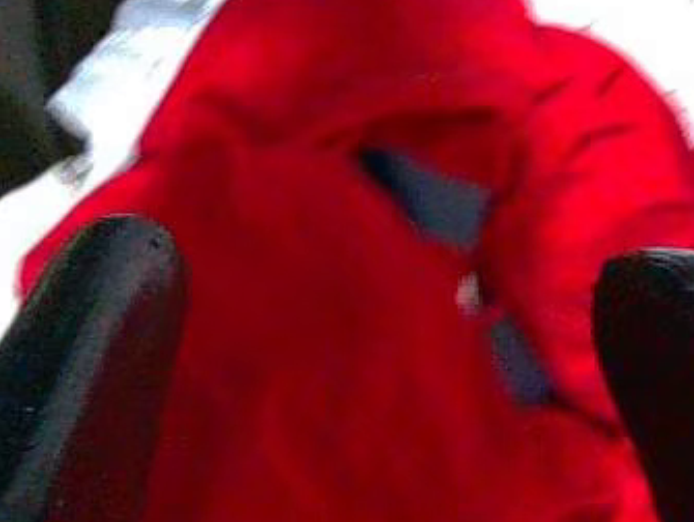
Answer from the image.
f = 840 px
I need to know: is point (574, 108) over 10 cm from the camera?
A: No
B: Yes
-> B
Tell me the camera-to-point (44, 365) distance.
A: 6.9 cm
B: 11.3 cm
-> A
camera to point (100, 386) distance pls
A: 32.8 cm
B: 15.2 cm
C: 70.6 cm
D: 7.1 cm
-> D
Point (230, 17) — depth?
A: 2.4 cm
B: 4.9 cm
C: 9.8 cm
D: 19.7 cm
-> D
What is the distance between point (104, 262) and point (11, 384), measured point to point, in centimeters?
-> 1.8 cm
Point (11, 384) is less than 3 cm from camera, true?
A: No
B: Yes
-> A
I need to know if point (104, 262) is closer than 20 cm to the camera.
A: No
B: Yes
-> B
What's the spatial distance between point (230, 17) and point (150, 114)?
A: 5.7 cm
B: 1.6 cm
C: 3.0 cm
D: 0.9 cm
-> C
